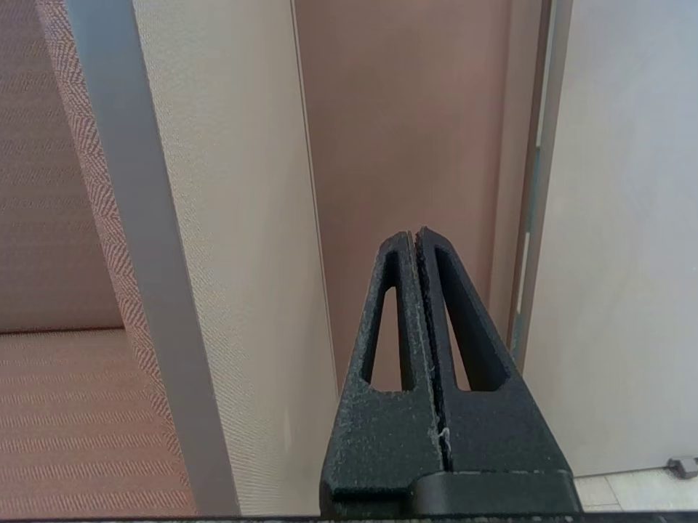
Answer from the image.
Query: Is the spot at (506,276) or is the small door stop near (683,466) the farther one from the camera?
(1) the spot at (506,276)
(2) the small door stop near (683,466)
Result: (2)
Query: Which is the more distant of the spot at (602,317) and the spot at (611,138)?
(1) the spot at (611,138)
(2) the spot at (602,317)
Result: (2)
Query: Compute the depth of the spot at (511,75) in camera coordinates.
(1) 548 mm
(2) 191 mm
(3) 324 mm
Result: (1)
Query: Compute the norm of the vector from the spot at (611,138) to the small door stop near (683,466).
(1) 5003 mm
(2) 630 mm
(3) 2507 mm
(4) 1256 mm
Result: (2)
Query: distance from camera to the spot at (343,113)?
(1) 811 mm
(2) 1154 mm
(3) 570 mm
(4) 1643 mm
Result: (3)
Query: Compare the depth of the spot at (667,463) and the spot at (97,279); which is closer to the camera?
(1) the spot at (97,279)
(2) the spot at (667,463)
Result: (1)
